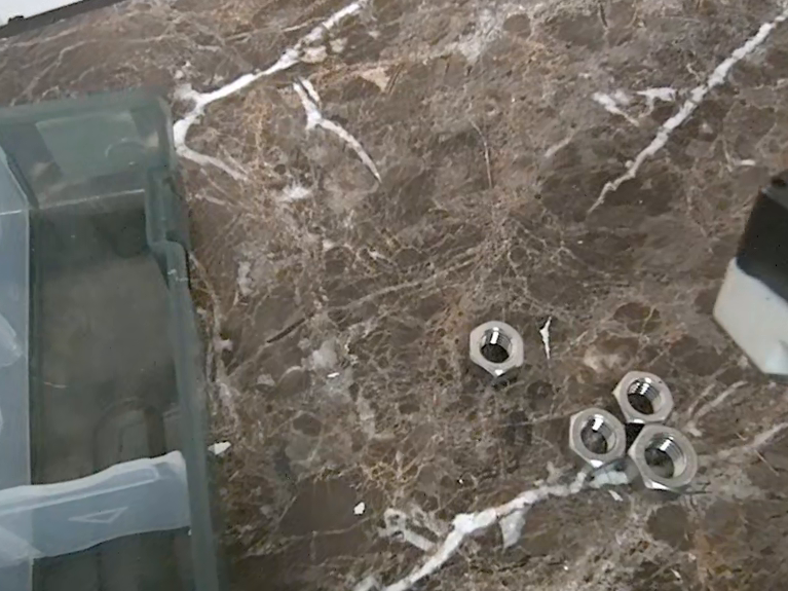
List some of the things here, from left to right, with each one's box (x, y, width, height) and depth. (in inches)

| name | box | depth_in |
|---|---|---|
| dark metal nut | [468, 321, 57, 58] | 11.1 |
| dark metal nut | [614, 370, 60, 57] | 10.8 |

